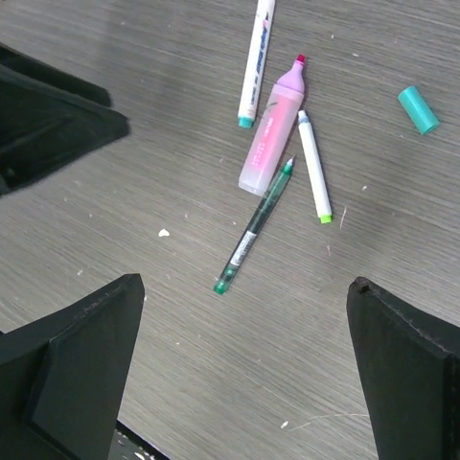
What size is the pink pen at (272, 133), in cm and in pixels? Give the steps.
Actual size ~ 10.2 cm
Endpoints: (250, 191), (303, 55)
Size in pixels = sqrt((303 - 250)**2 + (191 - 55)**2) = 146 px
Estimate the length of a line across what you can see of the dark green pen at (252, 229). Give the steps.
Actual size ~ 12.1 cm
Endpoints: (218, 292), (293, 157)
Size in pixels = sqrt((293 - 218)**2 + (292 - 157)**2) = 154 px
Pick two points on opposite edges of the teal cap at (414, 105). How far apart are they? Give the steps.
Actual size ~ 3.1 cm
Endpoints: (404, 90), (431, 130)
Size in pixels = sqrt((431 - 404)**2 + (130 - 90)**2) = 48 px
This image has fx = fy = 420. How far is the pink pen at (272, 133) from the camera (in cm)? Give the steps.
Distance = focal length * actual size / size in pixels = 420 * 10.2 / 146 = 29.3 cm
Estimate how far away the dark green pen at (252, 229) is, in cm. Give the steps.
Distance = focal length * actual size / size in pixels = 420 * 12.1 / 154 = 33.0 cm
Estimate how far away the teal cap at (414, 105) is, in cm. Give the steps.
Distance = focal length * actual size / size in pixels = 420 * 3.1 / 48 = 27.1 cm
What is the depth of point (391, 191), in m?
0.281
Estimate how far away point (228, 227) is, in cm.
33.2
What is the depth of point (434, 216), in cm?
27.1
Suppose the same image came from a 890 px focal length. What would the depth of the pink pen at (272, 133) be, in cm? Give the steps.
Distance = focal length * actual size / size in pixels = 890 * 10.2 / 146 = 62.2 cm
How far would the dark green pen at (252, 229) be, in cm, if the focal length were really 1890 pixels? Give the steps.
Distance = focal length * actual size / size in pixels = 1890 * 12.1 / 154 = 148.5 cm
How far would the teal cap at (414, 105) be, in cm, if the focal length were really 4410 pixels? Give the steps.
Distance = focal length * actual size / size in pixels = 4410 * 3.1 / 48 = 284.8 cm
